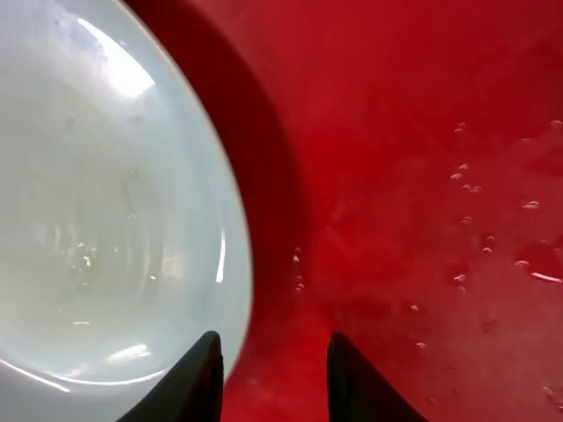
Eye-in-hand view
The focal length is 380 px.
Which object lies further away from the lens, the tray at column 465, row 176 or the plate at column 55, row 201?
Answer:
plate
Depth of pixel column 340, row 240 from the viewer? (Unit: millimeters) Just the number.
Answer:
118
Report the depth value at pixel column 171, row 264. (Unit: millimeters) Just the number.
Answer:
131
